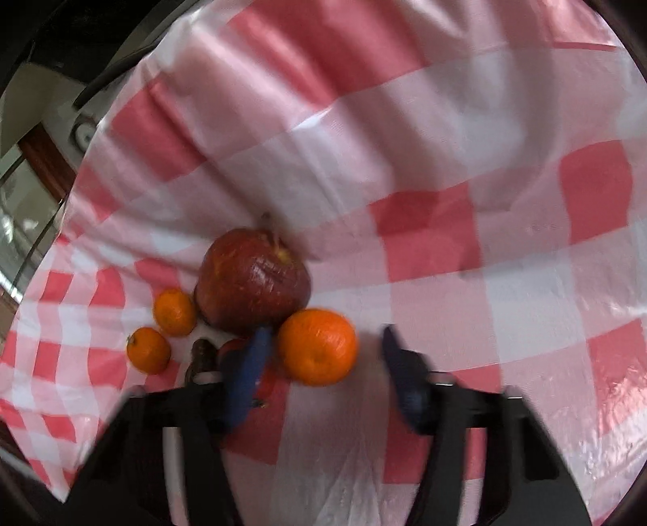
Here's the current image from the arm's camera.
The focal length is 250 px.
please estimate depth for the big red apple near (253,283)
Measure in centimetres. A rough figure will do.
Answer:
~11 centimetres.
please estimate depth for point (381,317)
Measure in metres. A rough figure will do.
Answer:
~0.14 metres.
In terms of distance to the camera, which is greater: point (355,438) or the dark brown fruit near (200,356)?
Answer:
The dark brown fruit near (200,356).
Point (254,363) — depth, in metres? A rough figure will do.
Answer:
~0.09 metres.
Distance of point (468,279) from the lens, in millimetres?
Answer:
~124 millimetres.
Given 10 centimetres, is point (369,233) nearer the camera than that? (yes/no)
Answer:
No.
